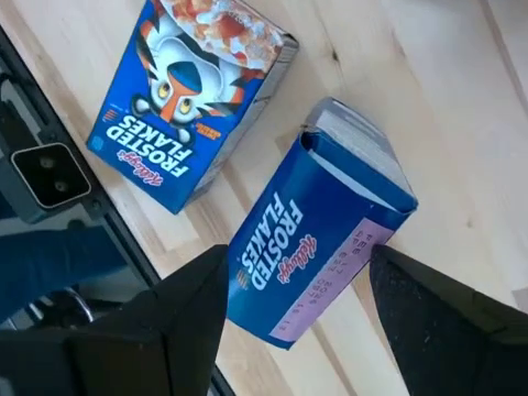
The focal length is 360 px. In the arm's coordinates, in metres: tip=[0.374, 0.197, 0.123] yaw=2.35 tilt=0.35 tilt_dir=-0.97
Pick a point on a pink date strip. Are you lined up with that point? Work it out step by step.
Pink date strip: pixel (352, 264)
Spot straight below the gripper: (300, 260)
Gap right in the image ~ 0.016 m
Gap up in the image ~ 0.000 m
Image right, in the arm's axes = (cos(yaw), sin(yaw)) = (cos(2.35), sin(2.35)) = (-0.703, 0.711)
Image up, in the arm's axes = (-sin(yaw), cos(yaw)) = (-0.711, -0.703)
Move = gap right * image right + gap up * image up = 0.016 * (-0.703, 0.711) + 0.000 * (-0.711, -0.703) = (-0.011, 0.011) m
Target = tip + move = (0.374, 0.197) + (-0.011, 0.011) = (0.363, 0.208) m
Distance to move = sqrt((-0.011)**2 + 0.011**2) = 0.016 m
Lined up (within 0.02 m)? 0.016 < 0.02, so yes
